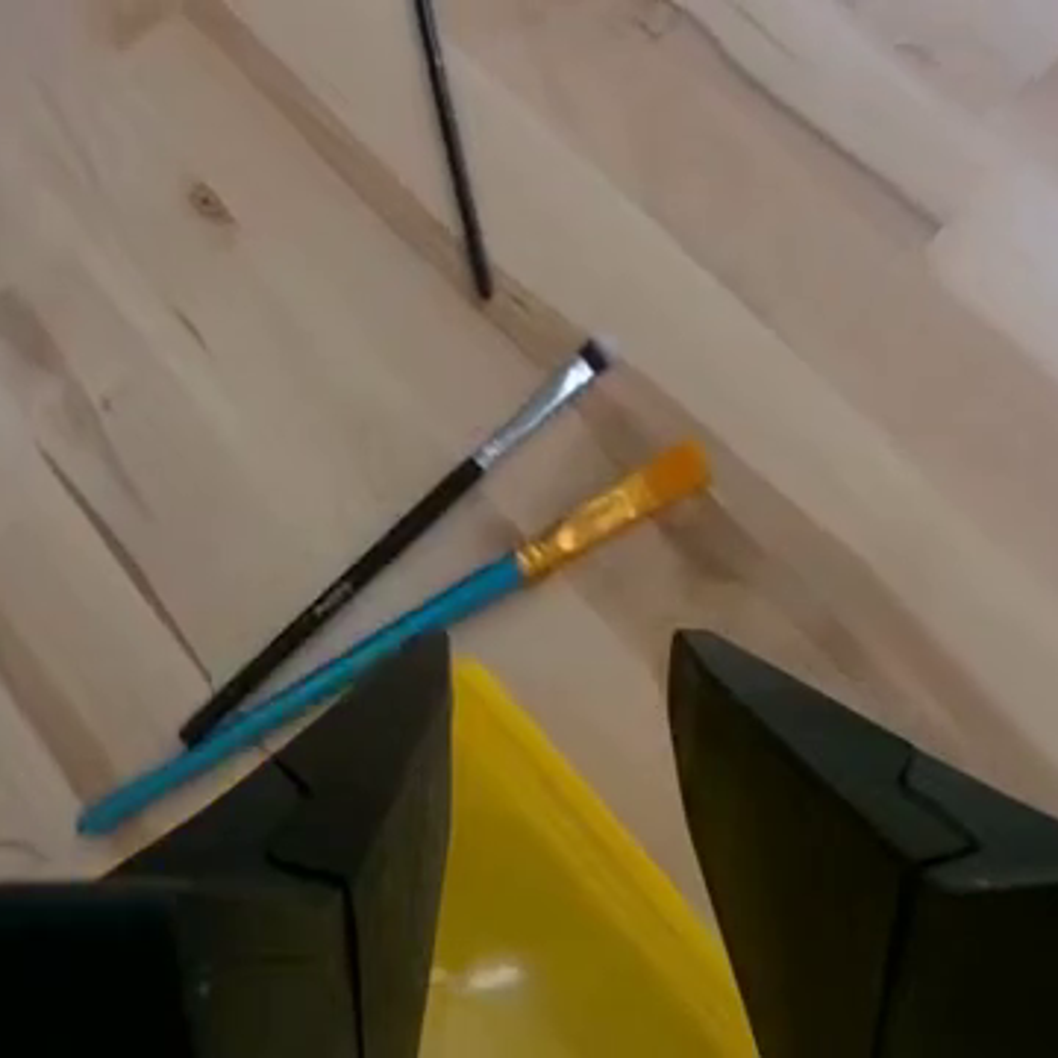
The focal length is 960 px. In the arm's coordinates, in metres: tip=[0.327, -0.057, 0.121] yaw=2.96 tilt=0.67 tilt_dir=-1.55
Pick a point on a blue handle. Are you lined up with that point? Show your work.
Blue handle: pixel (498, 577)
Where the gripper would land if lowered straight down: (621, 762)
Gap right in the picture ~ -0.029 m
Gap up in the picture ~ 0.047 m
Picture right, in the arm's axes = (cos(yaw), sin(yaw)) = (cos(2.96), sin(2.96)) = (-0.984, 0.181)
Picture up, in the arm's axes = (-sin(yaw), cos(yaw)) = (-0.181, -0.984)
Move = gap right * picture right + gap up * picture up = -0.029 * (-0.984, 0.181) + 0.047 * (-0.181, -0.984) = (0.020, -0.051) m
New position = tip + move = (0.327, -0.057) + (0.020, -0.051) = (0.347, -0.108) m
Length of the move = sqrt(0.020**2 + (-0.051)**2) = 0.055 m
Lined up (within 0.02 m)? 0.055 >= 0.02, so no
